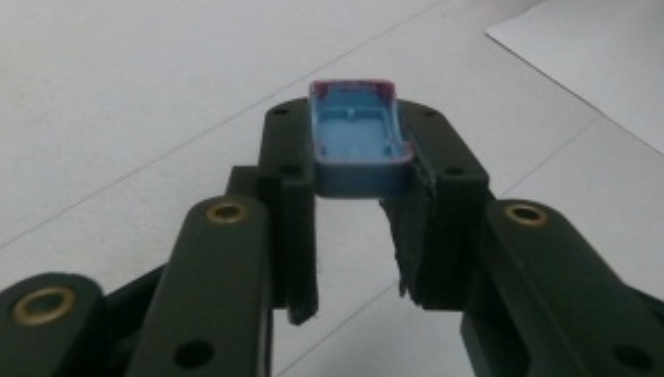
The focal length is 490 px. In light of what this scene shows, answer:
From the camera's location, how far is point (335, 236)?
16.5 cm

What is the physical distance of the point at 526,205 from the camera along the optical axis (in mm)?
81

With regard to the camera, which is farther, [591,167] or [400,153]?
[591,167]

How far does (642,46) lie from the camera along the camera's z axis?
0.718ft

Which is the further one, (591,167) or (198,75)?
(198,75)

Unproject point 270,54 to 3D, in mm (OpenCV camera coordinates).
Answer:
(-28, -59, 216)

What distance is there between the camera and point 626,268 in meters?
0.159

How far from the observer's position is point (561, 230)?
0.250ft

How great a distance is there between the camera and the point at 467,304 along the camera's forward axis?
0.090 m

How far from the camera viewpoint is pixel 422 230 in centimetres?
8.7

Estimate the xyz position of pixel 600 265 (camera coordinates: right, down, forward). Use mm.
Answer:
(37, 11, 69)

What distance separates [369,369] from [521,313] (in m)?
0.083

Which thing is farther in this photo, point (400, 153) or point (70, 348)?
point (400, 153)

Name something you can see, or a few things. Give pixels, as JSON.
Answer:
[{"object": "small blue cap", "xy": [357, 133]}]

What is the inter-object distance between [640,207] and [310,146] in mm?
136

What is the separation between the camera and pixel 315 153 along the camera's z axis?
0.094 meters

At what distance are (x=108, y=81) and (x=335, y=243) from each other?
0.408 ft
